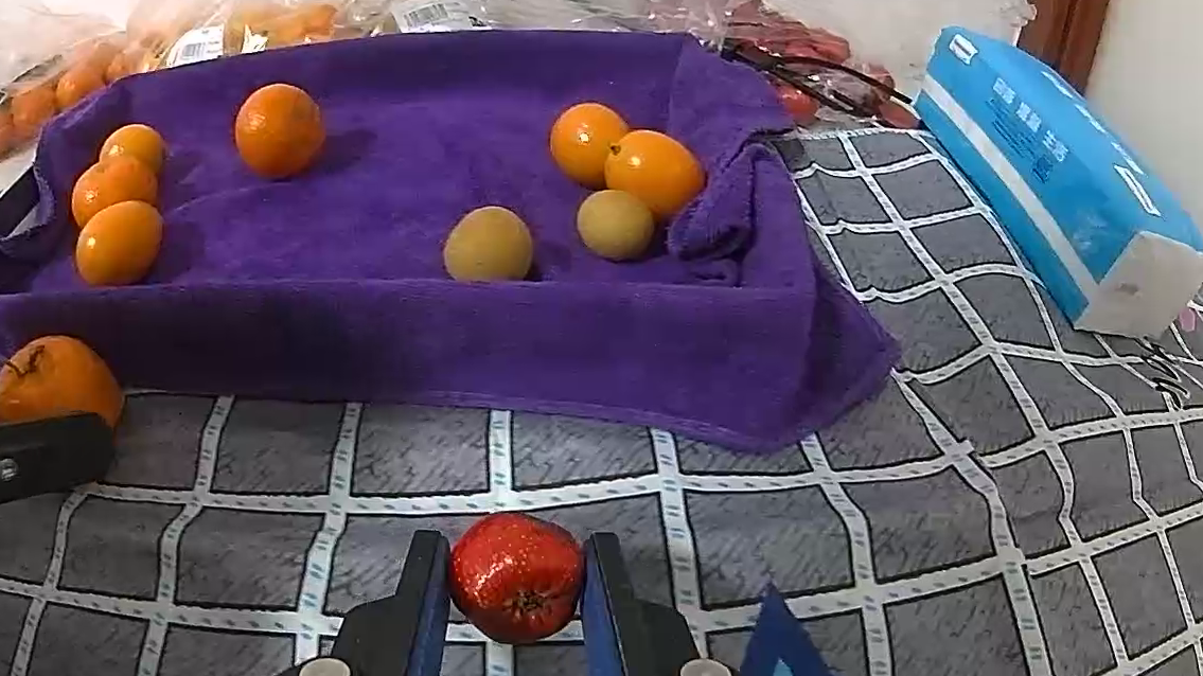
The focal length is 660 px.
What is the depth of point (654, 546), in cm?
14.5
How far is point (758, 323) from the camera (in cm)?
15.4
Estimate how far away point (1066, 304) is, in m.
0.186
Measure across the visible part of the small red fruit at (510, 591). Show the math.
Actual size ≈ 2.3 cm
Edge pixels: (496, 641), (532, 516)
Apparent size = √((532 - 496)² + (641 - 516)²) = 130 px
